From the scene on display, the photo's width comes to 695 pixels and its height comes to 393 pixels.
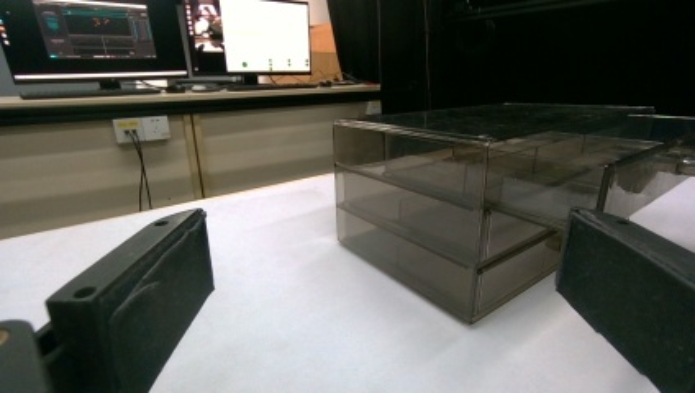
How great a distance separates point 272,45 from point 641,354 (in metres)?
1.40

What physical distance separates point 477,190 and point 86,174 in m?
1.06

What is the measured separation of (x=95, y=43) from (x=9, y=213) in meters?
0.51

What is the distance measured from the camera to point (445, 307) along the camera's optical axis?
220 millimetres

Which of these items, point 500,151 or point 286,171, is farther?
point 286,171

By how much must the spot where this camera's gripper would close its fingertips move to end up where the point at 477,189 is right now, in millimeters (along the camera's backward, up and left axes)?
(-71, 11, -58)

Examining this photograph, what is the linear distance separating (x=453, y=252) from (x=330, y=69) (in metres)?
1.49

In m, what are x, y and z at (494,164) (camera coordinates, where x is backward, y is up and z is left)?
(-0.180, 0.016, -0.074)

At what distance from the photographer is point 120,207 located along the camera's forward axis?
3.238ft

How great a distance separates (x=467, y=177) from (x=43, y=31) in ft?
3.99

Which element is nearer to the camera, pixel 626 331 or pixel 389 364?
pixel 626 331

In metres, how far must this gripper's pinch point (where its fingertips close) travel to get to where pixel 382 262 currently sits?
0.16

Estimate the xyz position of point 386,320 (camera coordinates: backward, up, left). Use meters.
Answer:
(-0.213, -0.074, -0.023)

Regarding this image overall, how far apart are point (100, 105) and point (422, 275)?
0.99 m

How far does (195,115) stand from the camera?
1.04 m

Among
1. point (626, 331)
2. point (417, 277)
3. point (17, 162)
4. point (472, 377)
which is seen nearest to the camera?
point (626, 331)

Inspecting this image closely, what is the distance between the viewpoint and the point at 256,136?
1.16 meters

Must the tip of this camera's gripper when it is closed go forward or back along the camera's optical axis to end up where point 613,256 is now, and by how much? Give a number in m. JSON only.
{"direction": "back", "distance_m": 0.045}

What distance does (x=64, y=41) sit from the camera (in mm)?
957

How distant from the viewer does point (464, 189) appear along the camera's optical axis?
19.3cm

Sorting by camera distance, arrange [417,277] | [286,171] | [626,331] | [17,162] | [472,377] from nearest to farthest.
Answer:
1. [626,331]
2. [472,377]
3. [417,277]
4. [17,162]
5. [286,171]

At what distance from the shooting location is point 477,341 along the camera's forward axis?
0.19 m

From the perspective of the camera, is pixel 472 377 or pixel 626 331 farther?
pixel 472 377

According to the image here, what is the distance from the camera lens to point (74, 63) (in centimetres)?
97.9

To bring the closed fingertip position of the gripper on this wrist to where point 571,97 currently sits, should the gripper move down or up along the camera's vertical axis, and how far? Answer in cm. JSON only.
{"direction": "up", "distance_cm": 26.7}

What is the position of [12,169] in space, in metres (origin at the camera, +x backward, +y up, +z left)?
(-0.840, 0.065, 0.797)

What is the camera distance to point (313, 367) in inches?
7.05
